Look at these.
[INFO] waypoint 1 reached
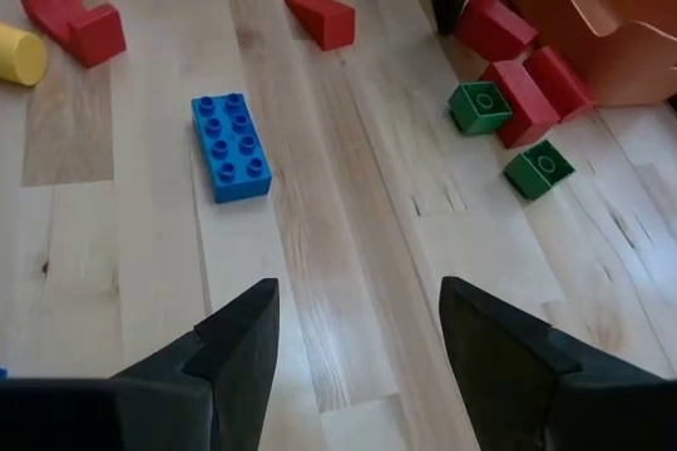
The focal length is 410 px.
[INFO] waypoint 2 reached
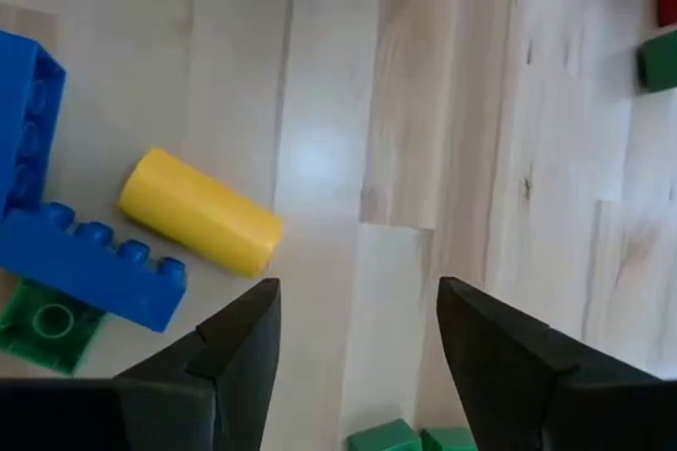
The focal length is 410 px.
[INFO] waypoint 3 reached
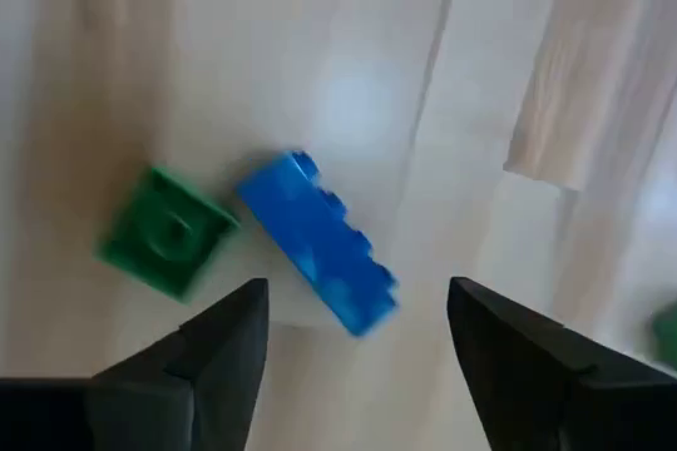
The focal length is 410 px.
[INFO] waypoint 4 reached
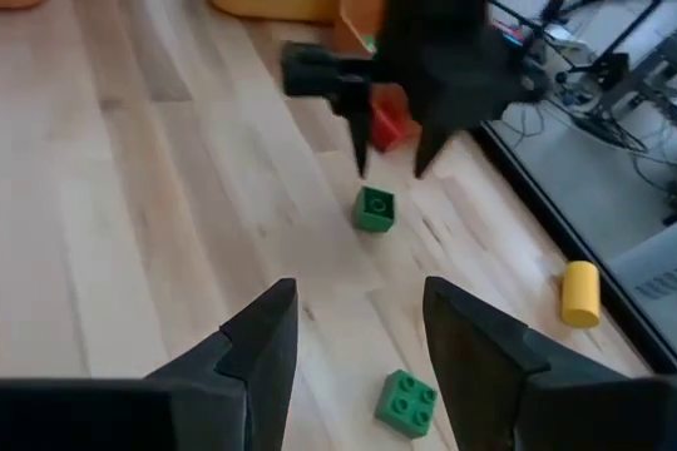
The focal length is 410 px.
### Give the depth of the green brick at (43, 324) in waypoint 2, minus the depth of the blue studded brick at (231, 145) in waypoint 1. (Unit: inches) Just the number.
-3.5

